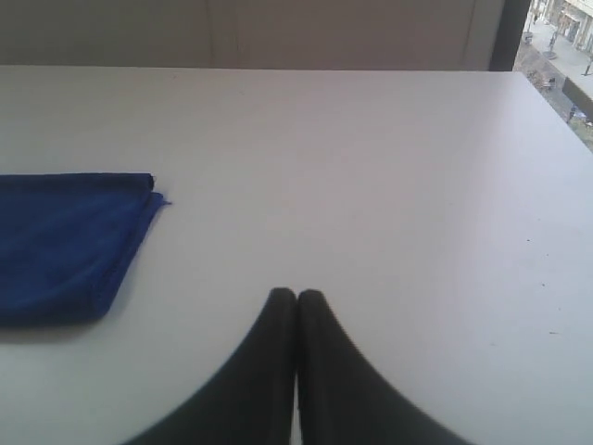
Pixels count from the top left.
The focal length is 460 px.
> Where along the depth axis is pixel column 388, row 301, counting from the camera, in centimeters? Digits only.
31.8
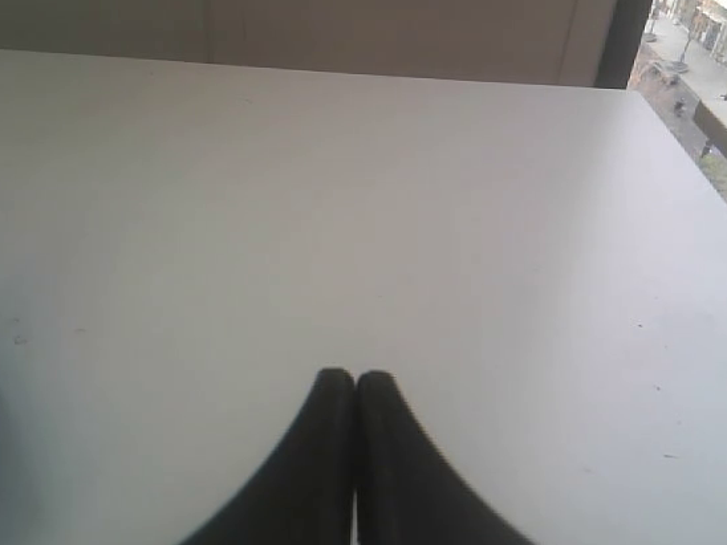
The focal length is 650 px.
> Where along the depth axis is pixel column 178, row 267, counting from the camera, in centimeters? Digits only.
41.5
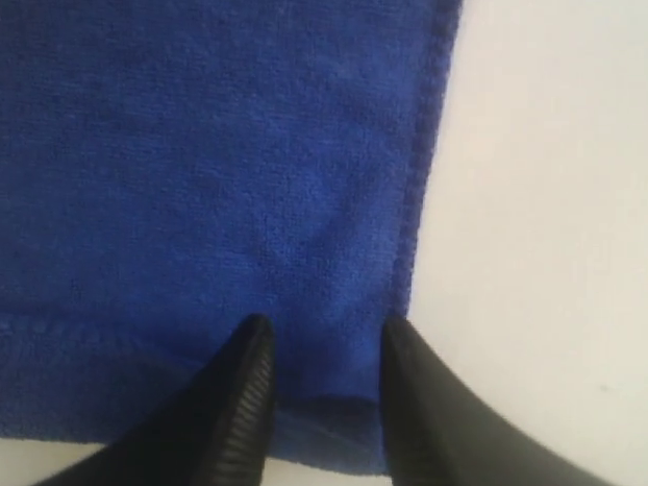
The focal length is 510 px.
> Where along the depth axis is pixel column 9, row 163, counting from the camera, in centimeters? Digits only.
12.6
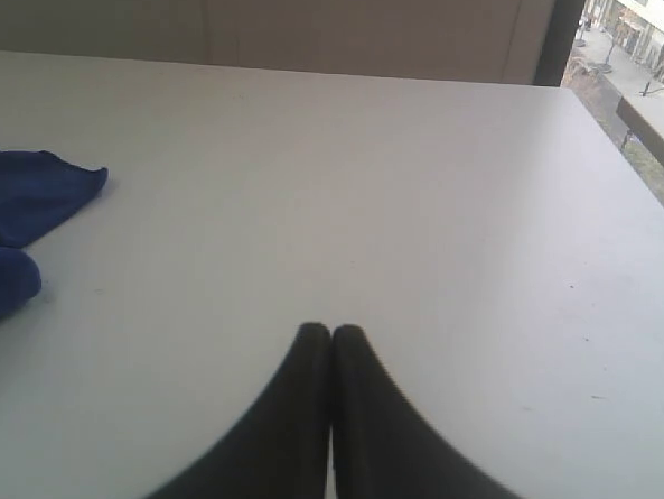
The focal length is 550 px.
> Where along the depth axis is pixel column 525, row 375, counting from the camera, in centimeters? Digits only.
32.6
